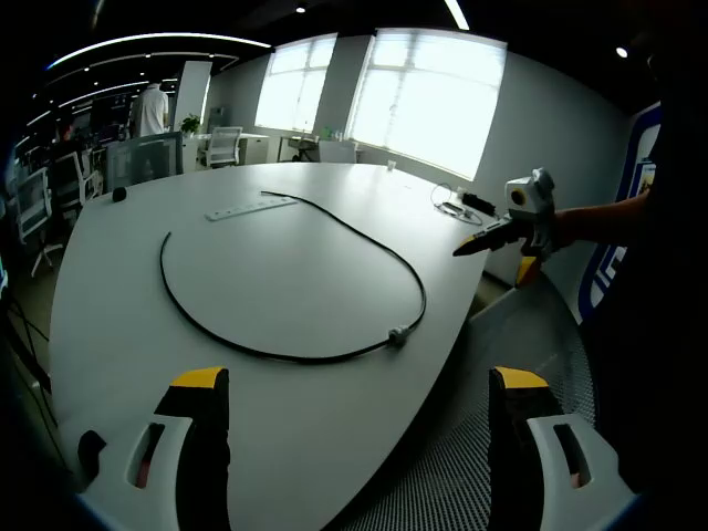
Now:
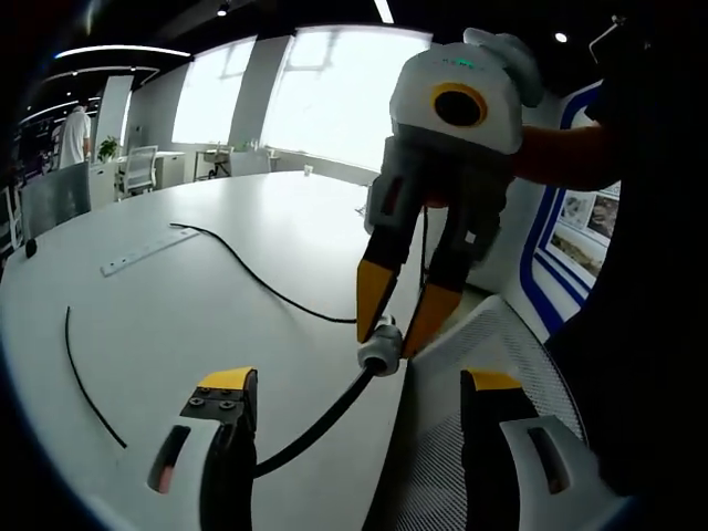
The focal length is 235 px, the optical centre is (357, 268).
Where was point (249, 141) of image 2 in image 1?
[334, 132]
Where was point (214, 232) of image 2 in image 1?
[314, 203]
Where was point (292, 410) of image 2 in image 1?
[371, 331]
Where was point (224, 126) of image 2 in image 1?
[308, 116]
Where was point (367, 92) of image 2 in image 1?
[449, 96]
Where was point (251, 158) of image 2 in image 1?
[336, 148]
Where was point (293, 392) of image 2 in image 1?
[374, 319]
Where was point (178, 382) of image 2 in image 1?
[280, 297]
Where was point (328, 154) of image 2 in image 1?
[410, 152]
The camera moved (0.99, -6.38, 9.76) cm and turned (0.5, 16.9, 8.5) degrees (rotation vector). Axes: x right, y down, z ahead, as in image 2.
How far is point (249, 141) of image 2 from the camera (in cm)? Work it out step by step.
Match in image 1: (334, 132)
Lens distortion: too large to triangulate
Depth by eye ≈ 256.5 cm
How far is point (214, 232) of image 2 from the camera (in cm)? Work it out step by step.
Match in image 1: (314, 203)
Lens distortion: too large to triangulate
Depth by eye ≈ 54.0 cm
